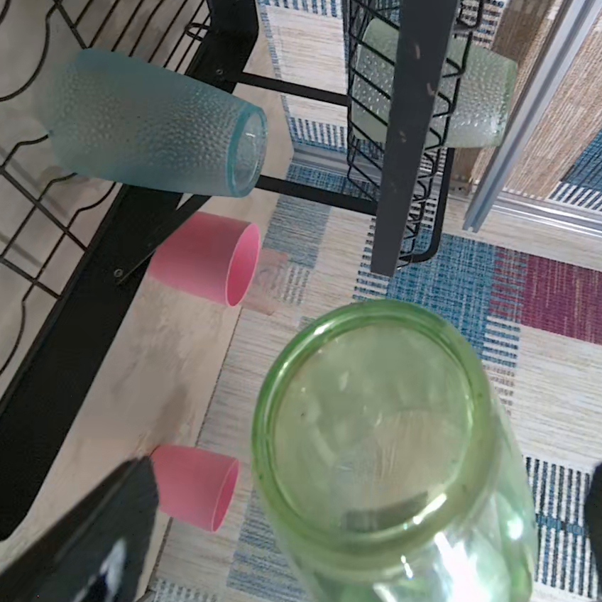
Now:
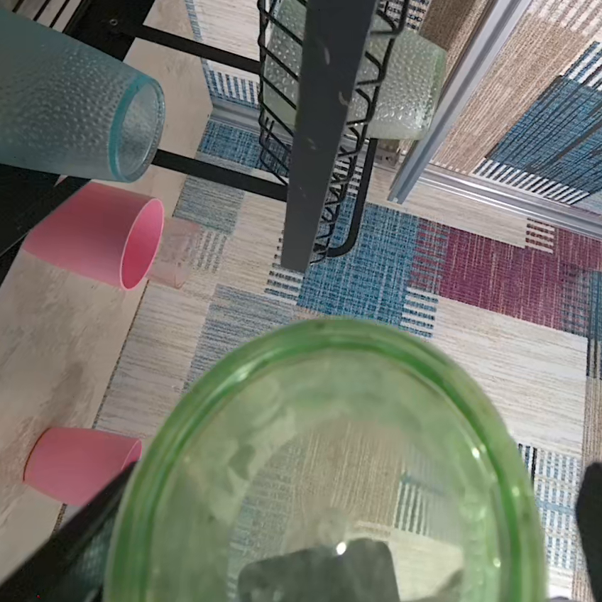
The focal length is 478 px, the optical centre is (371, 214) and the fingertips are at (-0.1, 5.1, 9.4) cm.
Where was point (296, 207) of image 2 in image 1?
[386, 204]
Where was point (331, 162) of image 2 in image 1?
[418, 156]
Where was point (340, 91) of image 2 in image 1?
[428, 82]
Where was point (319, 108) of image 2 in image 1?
[409, 99]
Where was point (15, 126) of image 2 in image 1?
[155, 151]
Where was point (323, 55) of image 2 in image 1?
[414, 50]
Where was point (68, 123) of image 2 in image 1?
[196, 146]
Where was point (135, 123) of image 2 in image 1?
[247, 143]
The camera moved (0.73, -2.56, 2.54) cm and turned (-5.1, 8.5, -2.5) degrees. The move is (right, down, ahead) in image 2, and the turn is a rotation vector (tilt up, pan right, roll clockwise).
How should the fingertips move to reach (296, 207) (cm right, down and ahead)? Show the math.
Match in image 1: (386, 204)
Lens distortion: small
Corrected for the turn = (386, 204) rotated by (5.1, -8.5, 2.5) degrees = (316, 160)
Disparity in y = 160 - 207 = -47 px
Pixels from centre = 160 - 214 = -54 px
Depth = (focal length * move down - pixels from centre * move ahead) / disparity = (478 * (-2.56) - (-54) * 2.54) / (-47) = (-1223.68 - (-137.16)) / (-47) = -1086.52 / (-47) = 23.1 cm
Right of the camera = (x - centre x) * depth / focal length = (296 - 371) * 23.1 / 478 = -3.6 cm
Down from the camera = (y - centre y) * depth / focal length = (207 - 214) * 23.1 / 478 = -0.3 cm
From the fingertips = (right, down, depth) - fingertips = (-3.6, -0.3, 23.1) - (-0.1, 5.1, 9.4) = (-3.5, -5.4, 13.7) cm
Between the fingers? no
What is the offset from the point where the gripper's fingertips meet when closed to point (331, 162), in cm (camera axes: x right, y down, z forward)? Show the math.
Match in image 1: (418, 156)
Lens distortion: small
Corrected for the turn = (418, 156) rotated by (5.1, -8.5, 2.5) degrees = (351, 113)
Disparity in y = 113 - 162 = -49 px
Pixels from centre = 113 - 214 = -101 px
Depth = (focal length * move down - pixels from centre * move ahead) / disparity = (478 * (-2.56) - (-101) * 2.54) / (-49) = (-1223.68 - (-256.54)) / (-49) = -967.14 / (-49) = 19.7 cm
Right of the camera: about -1.6 cm
Down from the camera: about -2.0 cm
From the fingertips = (right, down, depth) - fingertips = (-1.6, -2.0, 19.7) - (-0.1, 5.1, 9.4) = (-1.5, -7.1, 10.3) cm
Between the fingers? no
